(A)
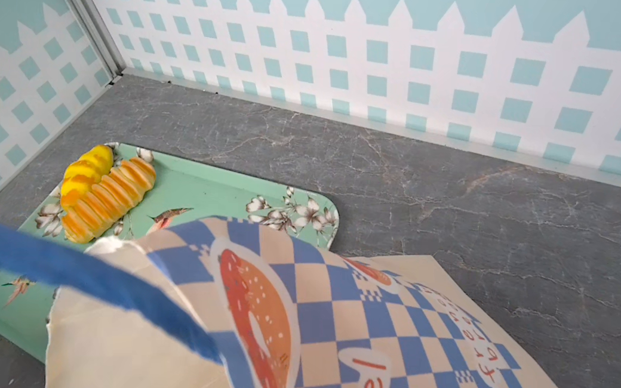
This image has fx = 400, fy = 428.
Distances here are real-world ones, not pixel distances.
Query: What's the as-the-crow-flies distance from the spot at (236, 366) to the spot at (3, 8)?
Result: ~851 millimeters.
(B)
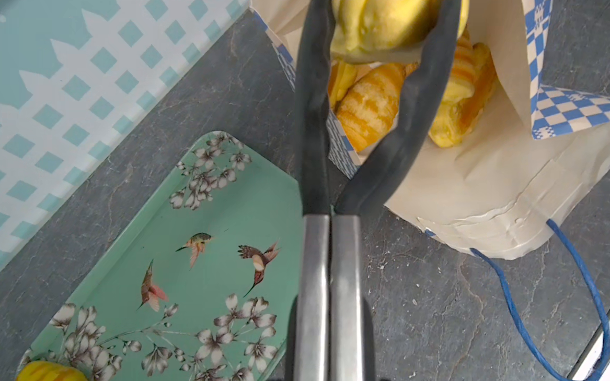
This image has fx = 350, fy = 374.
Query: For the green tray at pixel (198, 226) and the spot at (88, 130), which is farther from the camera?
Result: The spot at (88, 130).
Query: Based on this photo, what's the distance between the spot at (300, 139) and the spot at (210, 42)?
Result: ~686 millimeters.
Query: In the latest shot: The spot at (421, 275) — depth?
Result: ~417 millimeters.
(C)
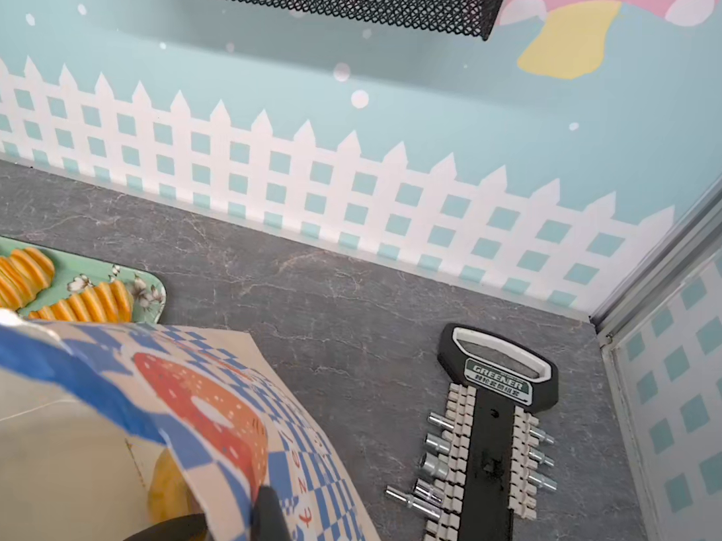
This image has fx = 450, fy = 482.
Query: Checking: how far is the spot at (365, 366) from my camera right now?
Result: ~537 millimeters.
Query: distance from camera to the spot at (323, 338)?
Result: ~549 millimeters.
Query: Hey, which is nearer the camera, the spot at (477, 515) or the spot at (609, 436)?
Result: The spot at (477, 515).
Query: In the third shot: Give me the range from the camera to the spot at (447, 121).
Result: ~557 millimeters.
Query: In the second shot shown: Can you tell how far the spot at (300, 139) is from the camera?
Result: ~108 millimeters.
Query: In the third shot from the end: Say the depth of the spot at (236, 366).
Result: ~81 millimeters.
